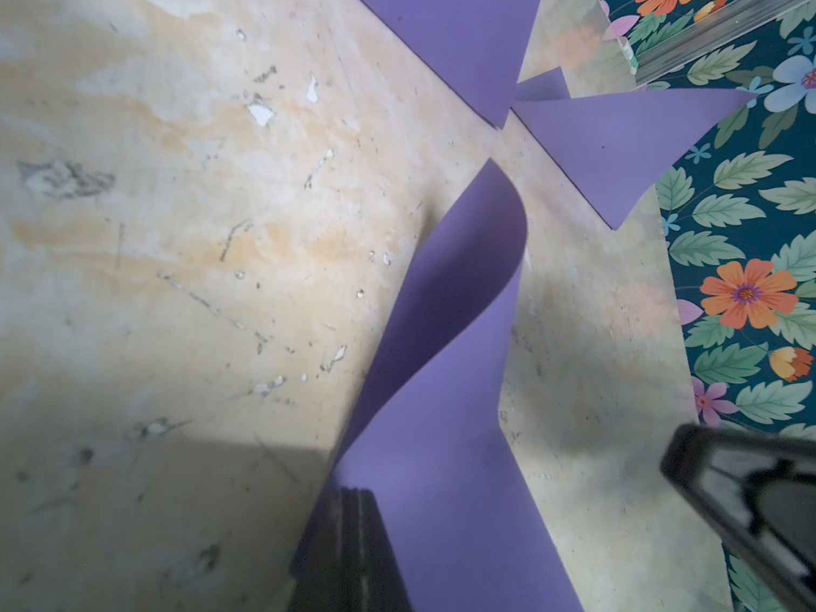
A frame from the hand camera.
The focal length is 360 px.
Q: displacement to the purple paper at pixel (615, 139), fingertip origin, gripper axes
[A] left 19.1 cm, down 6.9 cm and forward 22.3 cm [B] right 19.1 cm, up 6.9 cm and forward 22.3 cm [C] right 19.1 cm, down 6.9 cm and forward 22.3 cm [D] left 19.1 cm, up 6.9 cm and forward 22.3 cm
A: [B] right 19.1 cm, up 6.9 cm and forward 22.3 cm
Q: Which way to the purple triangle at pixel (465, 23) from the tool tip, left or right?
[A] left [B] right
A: [B] right
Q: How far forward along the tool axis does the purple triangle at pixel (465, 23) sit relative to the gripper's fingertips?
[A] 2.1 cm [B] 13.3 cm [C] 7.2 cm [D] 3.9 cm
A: [B] 13.3 cm
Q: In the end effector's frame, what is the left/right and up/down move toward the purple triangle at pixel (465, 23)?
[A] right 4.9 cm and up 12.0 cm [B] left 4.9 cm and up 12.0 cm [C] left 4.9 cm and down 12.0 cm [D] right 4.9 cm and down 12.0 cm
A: [A] right 4.9 cm and up 12.0 cm
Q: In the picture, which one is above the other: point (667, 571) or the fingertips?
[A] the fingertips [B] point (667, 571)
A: [A] the fingertips
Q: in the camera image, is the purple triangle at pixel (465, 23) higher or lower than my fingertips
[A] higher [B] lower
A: [A] higher
